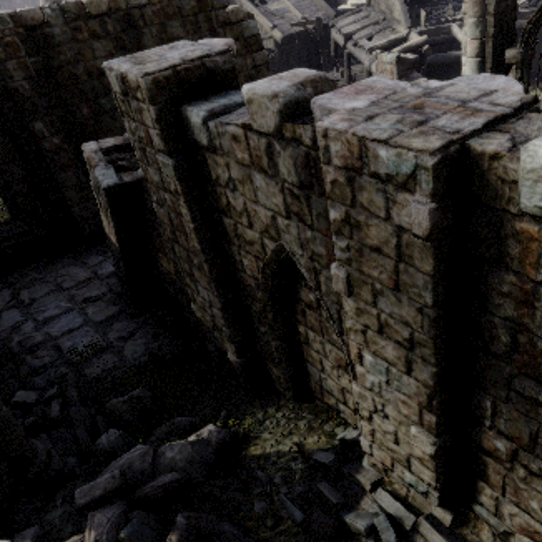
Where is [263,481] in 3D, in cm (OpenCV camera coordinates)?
(-10, 313, 770)

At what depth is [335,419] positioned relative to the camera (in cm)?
860

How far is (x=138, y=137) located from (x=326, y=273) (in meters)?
3.70

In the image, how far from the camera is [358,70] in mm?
35178

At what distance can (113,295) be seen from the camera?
14.8 meters

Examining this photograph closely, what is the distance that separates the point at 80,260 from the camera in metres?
16.8

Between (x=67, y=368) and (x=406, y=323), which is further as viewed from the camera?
(x=67, y=368)

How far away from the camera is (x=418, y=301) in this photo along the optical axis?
4.42 m

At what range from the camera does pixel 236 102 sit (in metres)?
7.20

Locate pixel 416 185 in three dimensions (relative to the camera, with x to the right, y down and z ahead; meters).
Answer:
(1.07, -0.61, 3.85)

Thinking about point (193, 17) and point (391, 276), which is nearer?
point (391, 276)

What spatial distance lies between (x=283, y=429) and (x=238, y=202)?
3852 mm

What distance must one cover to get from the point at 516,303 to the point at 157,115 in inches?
207

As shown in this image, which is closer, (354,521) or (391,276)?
(391,276)

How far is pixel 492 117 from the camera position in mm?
3914

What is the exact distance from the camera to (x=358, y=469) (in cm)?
695

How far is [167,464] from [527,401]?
5.39 m

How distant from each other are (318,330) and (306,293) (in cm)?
62

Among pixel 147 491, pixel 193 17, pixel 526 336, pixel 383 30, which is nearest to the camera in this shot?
pixel 526 336

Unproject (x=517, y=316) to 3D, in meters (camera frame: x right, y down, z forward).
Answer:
(1.97, 0.36, 3.99)

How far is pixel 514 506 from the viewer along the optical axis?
16.7 feet

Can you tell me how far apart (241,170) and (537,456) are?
4.68 m

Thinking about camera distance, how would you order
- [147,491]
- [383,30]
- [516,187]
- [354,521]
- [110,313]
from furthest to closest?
[383,30]
[110,313]
[147,491]
[354,521]
[516,187]
